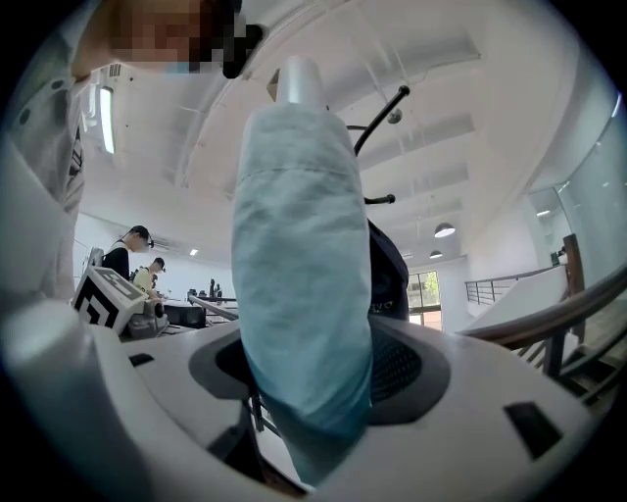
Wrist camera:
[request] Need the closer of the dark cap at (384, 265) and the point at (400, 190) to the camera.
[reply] The dark cap at (384, 265)
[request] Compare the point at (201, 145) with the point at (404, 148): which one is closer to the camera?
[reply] The point at (201, 145)
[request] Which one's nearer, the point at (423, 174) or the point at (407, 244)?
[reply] The point at (423, 174)
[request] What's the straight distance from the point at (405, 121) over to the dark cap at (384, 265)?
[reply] Around 10.2 feet
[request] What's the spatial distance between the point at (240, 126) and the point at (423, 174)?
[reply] Around 12.7 feet
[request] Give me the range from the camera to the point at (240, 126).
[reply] Around 6.2 feet
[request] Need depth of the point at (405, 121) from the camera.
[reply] Around 6.1 feet
